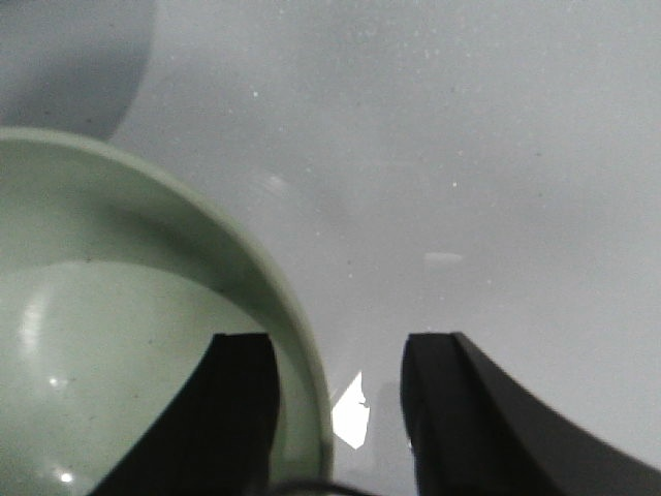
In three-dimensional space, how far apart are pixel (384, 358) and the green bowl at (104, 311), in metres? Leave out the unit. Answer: 0.089
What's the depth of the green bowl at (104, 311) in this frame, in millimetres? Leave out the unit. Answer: 160
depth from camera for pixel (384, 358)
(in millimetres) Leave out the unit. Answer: 162
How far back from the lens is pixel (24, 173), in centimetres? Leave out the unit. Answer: 13.2
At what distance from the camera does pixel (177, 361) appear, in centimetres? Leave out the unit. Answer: 16.1
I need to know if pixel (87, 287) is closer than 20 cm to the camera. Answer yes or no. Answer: Yes
